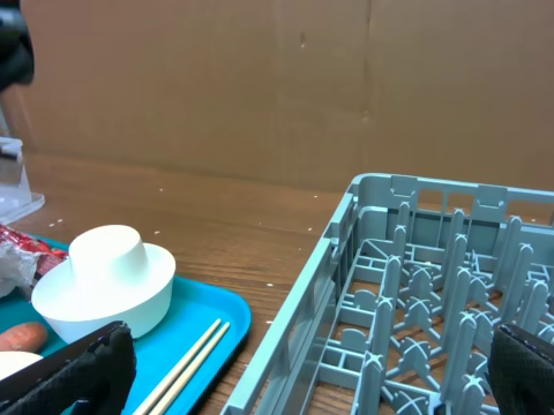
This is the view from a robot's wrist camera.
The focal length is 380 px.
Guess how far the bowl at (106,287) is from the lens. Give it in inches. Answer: roughly 13.2 inches
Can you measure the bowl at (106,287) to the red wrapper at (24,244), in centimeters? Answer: roughly 18.4 centimeters
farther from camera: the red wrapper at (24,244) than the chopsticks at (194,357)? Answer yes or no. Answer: yes
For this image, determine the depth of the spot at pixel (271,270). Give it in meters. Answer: roughly 0.448 meters
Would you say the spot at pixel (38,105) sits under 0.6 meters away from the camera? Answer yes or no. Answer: no
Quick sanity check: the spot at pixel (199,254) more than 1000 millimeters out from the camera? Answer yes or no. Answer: no
